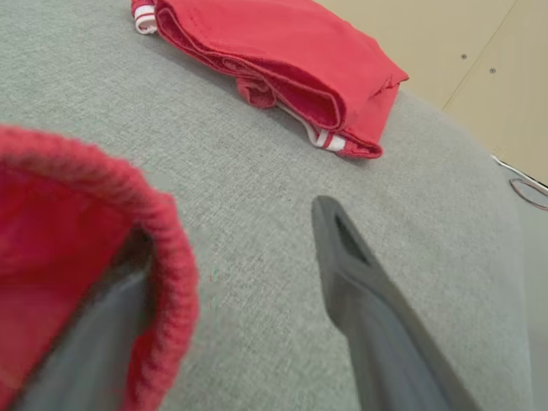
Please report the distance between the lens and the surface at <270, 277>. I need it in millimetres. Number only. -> 175
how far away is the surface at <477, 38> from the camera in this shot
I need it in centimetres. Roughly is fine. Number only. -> 84
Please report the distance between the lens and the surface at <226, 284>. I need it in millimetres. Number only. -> 163
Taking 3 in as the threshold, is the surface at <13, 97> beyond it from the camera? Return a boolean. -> true
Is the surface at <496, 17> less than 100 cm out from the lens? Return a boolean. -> true
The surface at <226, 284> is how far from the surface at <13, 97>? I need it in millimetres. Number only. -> 138
